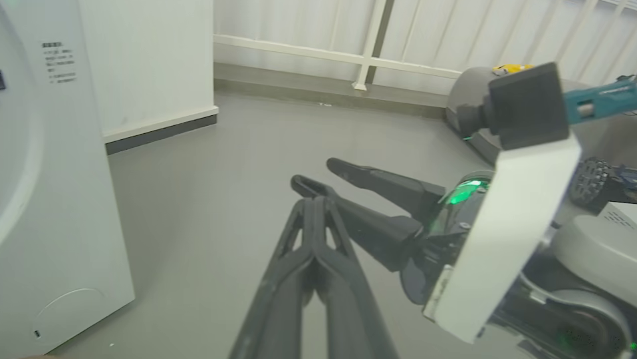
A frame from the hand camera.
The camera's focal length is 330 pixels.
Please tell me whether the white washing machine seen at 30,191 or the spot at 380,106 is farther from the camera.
The spot at 380,106

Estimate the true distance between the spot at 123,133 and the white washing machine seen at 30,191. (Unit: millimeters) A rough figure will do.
Roughly 714 millimetres

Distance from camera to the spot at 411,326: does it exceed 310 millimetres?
Yes

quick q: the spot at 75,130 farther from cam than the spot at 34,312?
No

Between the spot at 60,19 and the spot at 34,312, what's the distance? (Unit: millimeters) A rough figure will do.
Roughly 437 millimetres

